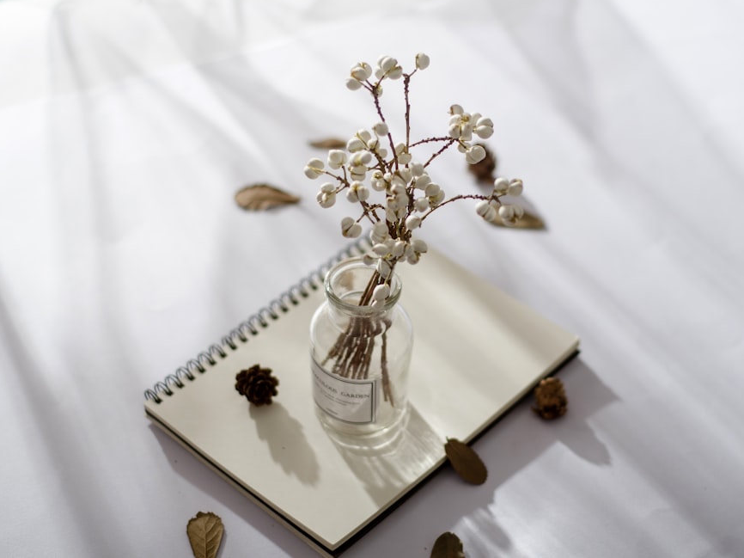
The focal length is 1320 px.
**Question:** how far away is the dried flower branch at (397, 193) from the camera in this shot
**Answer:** ~62.3 centimetres

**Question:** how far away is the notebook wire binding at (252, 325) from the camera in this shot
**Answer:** ~80.6 centimetres

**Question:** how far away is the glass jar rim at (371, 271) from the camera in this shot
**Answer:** ~72.0 centimetres

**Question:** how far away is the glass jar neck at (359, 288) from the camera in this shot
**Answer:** ~72.4 centimetres

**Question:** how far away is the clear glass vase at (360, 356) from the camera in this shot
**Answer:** ~71.3 centimetres

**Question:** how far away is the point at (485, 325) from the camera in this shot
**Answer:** ~81.4 centimetres

